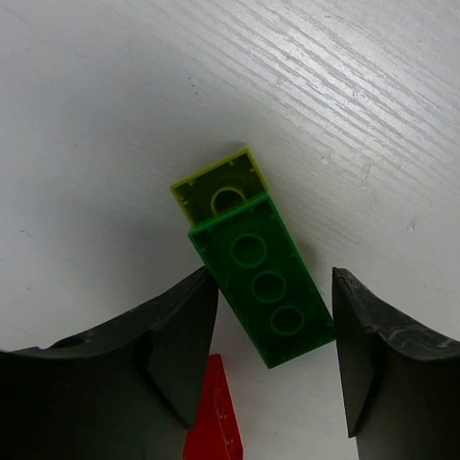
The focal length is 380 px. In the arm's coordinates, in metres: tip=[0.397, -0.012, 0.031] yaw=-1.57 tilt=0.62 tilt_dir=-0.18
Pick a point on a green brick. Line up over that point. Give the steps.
Green brick: at (246, 248)
Going straight down, the gripper lands at: (273, 275)
Gap right in the picture ≈ -0.011 m
Gap up in the picture ≈ 0.016 m
Picture right, in the arm's axes = (cos(yaw), sin(yaw)) = (cos(-1.57), sin(-1.57)) = (0.001, -1.000)
Picture up, in the arm's axes = (-sin(yaw), cos(yaw)) = (1.000, 0.001)
Move = gap right * picture right + gap up * picture up = -0.011 * (0.001, -1.000) + 0.016 * (1.000, 0.001) = (0.016, 0.011) m
Target = tip + move = (0.397, -0.012) + (0.016, 0.011) = (0.413, -0.001) m
Length of the move = sqrt(0.016^2 + 0.011^2) = 0.019 m
Already lined up (within 0.02 m)? 0.019 < 0.02, so yes
